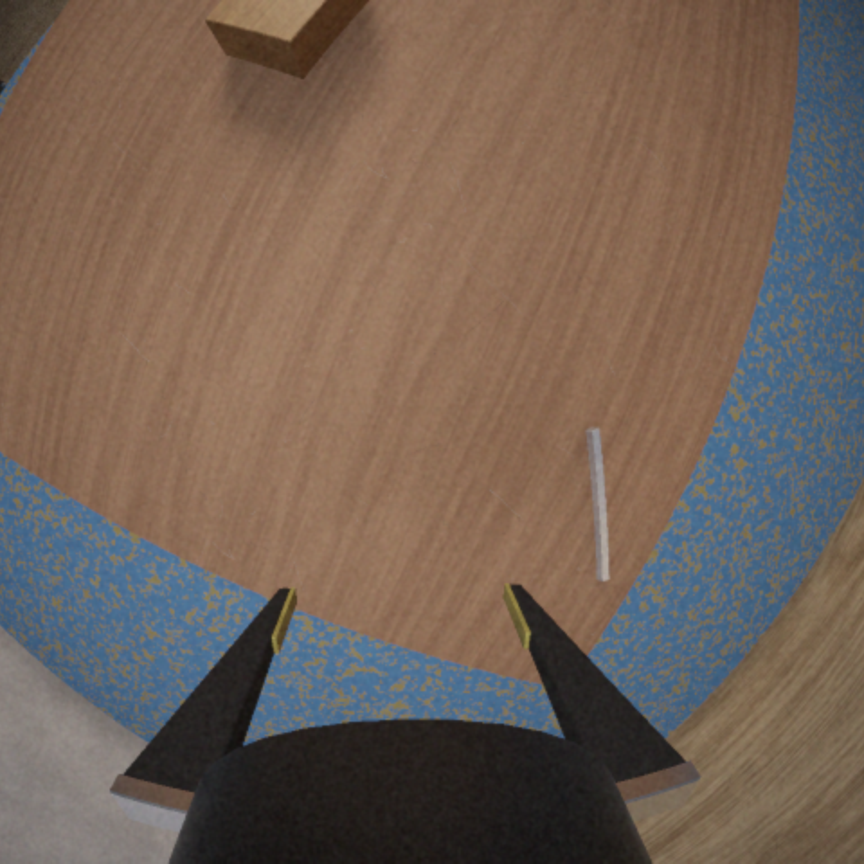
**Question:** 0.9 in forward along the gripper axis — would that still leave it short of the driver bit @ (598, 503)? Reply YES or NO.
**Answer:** YES

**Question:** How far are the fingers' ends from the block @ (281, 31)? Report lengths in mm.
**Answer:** Estimated at 218 mm.

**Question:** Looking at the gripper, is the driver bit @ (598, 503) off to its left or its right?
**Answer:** Right, as far as I can tell.

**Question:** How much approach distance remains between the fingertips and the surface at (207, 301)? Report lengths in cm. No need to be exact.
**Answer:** The surface at (207, 301): 4 cm.

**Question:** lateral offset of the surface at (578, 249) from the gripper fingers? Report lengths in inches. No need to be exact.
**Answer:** Around 3 in right.

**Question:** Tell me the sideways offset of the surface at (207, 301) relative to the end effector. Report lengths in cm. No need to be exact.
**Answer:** Best guess: 8 cm left.

